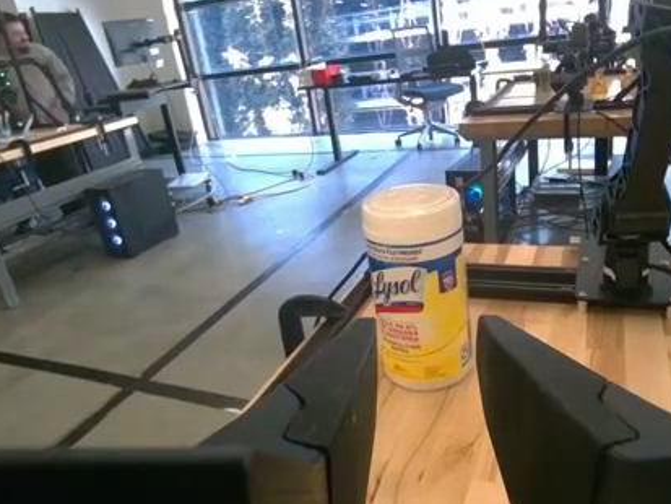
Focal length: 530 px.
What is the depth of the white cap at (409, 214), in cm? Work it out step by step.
Real size ≈ 9.7 cm
Opposite edges: (364, 219), (460, 209)
Size in pixels = √((460 − 364)² + (219 − 209)²) = 97 px
Distance = focal length × real size ÷ size in pixels = 530 × 9.7 ÷ 97 = 53.0 cm
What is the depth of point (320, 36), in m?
5.083
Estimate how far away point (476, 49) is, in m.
4.653
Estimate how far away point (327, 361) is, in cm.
8.2
